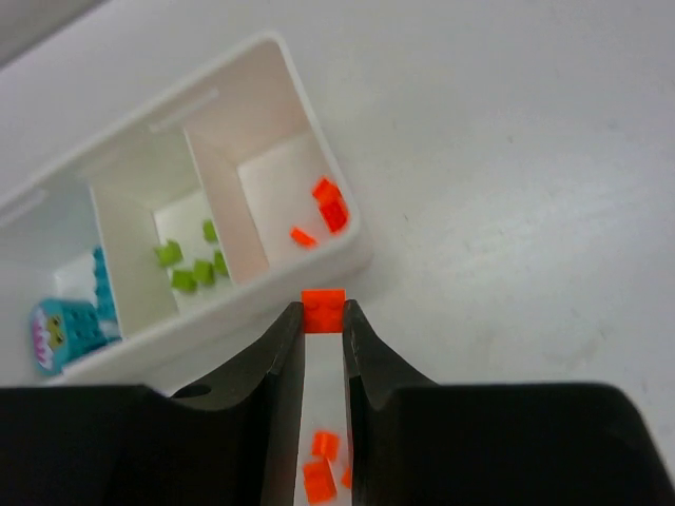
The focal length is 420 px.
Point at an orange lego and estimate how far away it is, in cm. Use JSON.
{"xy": [323, 306], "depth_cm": 14.4}
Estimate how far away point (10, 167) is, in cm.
43.9
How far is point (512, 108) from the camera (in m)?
0.286
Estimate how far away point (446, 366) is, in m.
0.270
